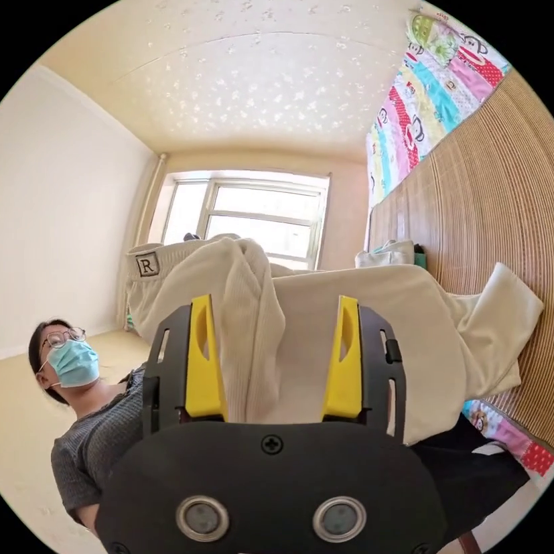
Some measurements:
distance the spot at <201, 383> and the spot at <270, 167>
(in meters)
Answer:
2.080 m
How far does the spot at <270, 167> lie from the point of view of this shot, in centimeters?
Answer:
178.4 cm
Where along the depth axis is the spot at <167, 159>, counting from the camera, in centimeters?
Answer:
202.0 cm
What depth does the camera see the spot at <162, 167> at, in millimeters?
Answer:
2002 mm
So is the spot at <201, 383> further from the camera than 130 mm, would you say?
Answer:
no
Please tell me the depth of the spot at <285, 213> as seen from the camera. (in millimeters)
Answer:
1920 mm
